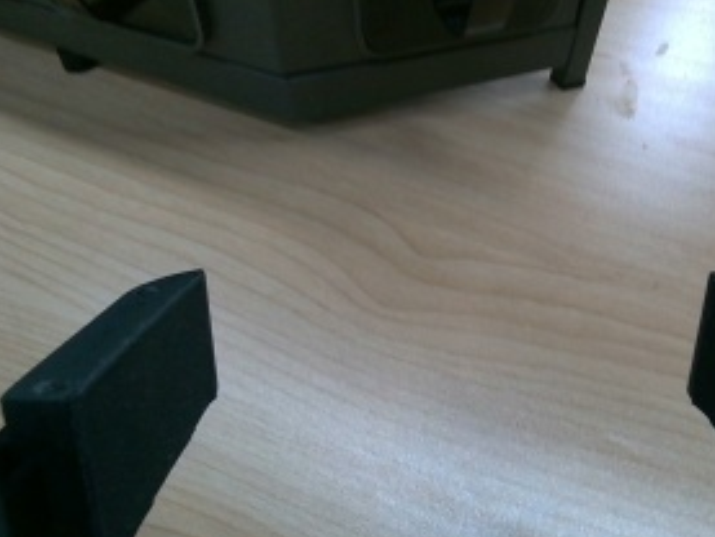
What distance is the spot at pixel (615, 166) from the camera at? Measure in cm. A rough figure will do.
The depth is 20 cm.
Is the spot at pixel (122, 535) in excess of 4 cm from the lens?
Yep.
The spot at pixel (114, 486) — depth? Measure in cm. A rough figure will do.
Close to 7 cm.
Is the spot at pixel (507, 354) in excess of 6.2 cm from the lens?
Yep.
